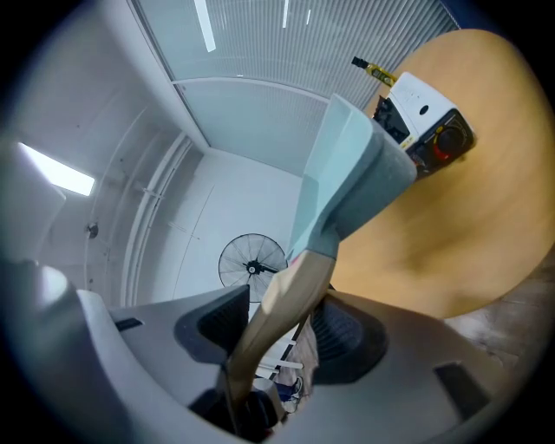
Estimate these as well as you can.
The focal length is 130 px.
Operator: Find a fan and give the pixel.
Robot: column 252, row 260
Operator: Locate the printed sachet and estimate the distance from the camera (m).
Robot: printed sachet not found
